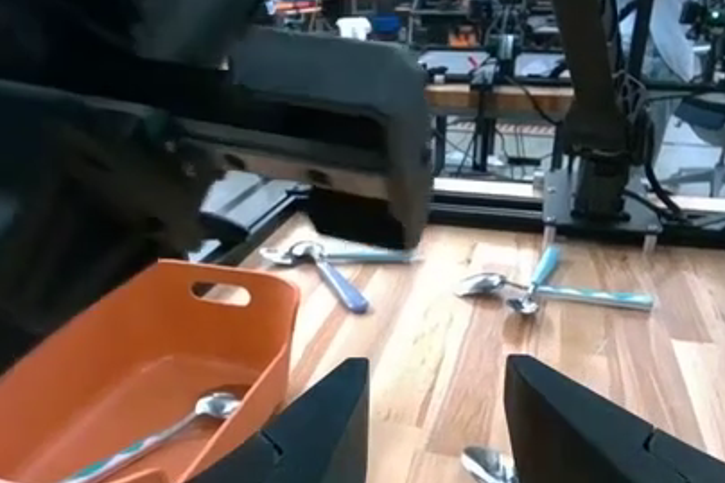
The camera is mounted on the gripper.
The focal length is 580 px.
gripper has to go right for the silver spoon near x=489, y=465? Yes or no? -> Yes.
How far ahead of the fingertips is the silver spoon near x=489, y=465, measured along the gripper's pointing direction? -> Roughly 182 mm.
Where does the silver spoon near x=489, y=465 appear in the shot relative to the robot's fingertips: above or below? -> Below.
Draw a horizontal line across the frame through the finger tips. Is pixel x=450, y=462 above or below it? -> Below.
